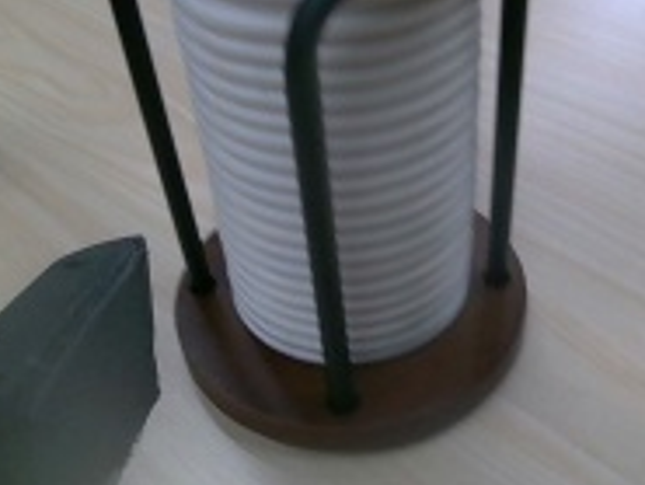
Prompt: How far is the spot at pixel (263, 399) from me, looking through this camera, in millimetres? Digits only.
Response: 202

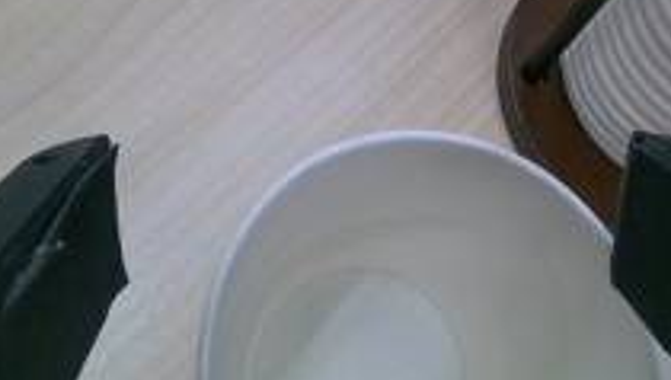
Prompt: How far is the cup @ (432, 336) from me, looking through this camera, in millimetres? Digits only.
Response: 188

